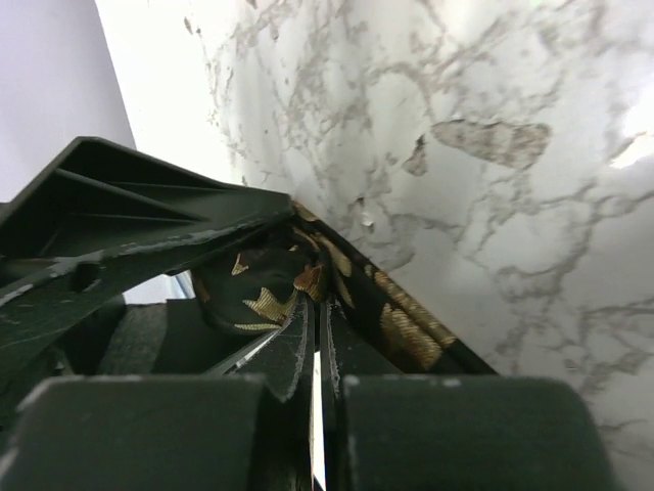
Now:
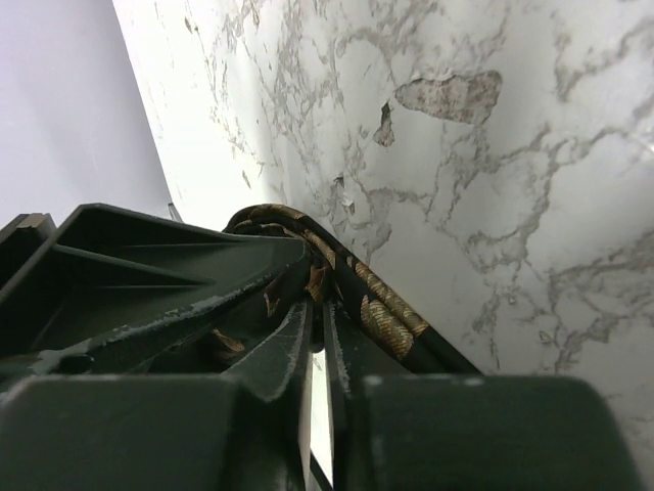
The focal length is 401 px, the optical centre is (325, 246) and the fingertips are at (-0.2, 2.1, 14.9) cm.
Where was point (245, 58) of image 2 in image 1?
[257, 69]
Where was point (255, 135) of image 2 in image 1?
[262, 144]
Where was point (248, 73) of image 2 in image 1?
[259, 83]
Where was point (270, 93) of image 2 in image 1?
[284, 107]
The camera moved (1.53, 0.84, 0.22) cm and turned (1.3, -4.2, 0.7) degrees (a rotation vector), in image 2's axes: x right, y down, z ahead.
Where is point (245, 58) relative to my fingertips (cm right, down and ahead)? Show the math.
Match in image 1: (257, 69)
Lens distortion: small
With the camera's turn undone = (257, 69) rotated by (-1.3, 4.2, -0.7) degrees = (285, 82)
Parallax in x = 285 - 245 = 40 px
Pixels from centre = 285 - 325 = -40 px
Depth = (focal length × move right - pixels from centre × move ahead) / parallax = (401 × 1.53 - (-40) × 0.22) / 40 = (613.53 - (-8.8)) / 40 = 622.33 / 40 = 15.6 cm
Right of the camera = (x - centre x) × depth / focal length = (245 - 325) × 15.6 / 401 = -3.1 cm
Down from the camera = (y - centre y) × depth / focal length = (58 - 246) × 15.6 / 401 = -7.3 cm
From the fingertips = (right, down, depth) - fingertips = (-3.1, -7.3, 15.6) - (-0.2, 2.1, 14.9) = (-2.9, -9.4, 0.7) cm
If I closed now, would that point be between the fingertips? no
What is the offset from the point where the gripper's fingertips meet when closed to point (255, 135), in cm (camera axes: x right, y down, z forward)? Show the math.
Match in image 1: (262, 144)
Lens distortion: small
With the camera's turn undone = (262, 144) rotated by (-1.3, 4.2, -0.7) degrees = (291, 155)
Parallax in x = 291 - 255 = 36 px
Pixels from centre = 291 - 325 = -34 px
Depth = (focal length × move right - pixels from centre × move ahead) / parallax = (401 × 1.53 - (-34) × 0.22) / 36 = (613.53 - (-7.48)) / 36 = 621.01 / 36 = 17.3 cm
Right of the camera = (x - centre x) × depth / focal length = (255 - 325) × 17.3 / 401 = -3.0 cm
Down from the camera = (y - centre y) × depth / focal length = (135 - 246) × 17.3 / 401 = -4.8 cm
From the fingertips = (right, down, depth) - fingertips = (-3.0, -4.8, 17.3) - (-0.2, 2.1, 14.9) = (-2.8, -6.9, 2.4) cm
If I closed now, would that point be between the fingertips? no
